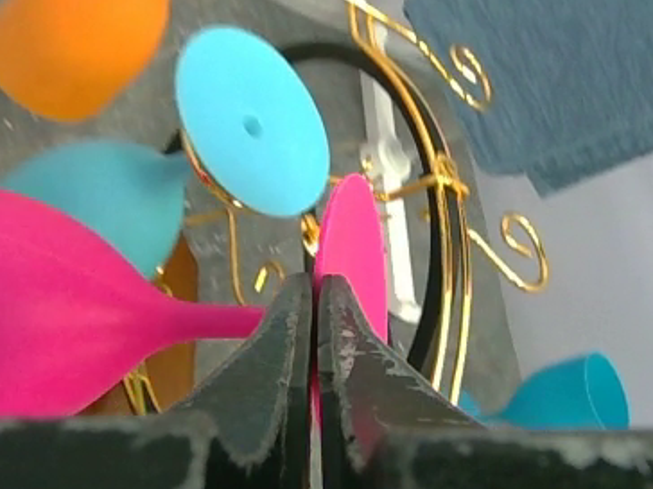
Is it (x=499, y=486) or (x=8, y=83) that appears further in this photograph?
(x=8, y=83)

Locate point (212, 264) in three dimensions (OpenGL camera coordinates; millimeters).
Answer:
(-94, -15, -579)

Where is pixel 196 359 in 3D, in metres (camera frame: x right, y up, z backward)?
(-0.099, -0.086, -0.539)

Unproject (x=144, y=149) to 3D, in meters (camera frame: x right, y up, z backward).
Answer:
(-0.078, 0.041, -0.298)

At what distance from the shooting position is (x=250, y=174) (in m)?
0.242

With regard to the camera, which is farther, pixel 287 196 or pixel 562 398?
pixel 562 398

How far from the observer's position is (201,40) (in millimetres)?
244

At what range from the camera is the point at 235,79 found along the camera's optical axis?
0.254 m

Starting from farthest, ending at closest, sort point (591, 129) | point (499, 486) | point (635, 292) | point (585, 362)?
point (635, 292) → point (585, 362) → point (591, 129) → point (499, 486)

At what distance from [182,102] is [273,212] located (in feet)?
0.156

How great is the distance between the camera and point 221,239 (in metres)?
0.595

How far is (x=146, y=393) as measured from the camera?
463 millimetres

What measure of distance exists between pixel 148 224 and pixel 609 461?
0.278 m

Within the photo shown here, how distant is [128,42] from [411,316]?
44.0 cm

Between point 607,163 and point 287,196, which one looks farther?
point 607,163

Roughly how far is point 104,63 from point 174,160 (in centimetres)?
10.1

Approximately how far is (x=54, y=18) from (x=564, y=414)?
0.536 metres

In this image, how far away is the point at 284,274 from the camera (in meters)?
0.629

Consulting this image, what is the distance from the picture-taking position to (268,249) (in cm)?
63.0

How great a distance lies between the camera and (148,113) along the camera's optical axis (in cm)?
57.6

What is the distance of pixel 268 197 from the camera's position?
24.4 centimetres

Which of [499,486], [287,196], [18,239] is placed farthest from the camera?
[287,196]

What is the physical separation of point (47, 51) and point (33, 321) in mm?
227
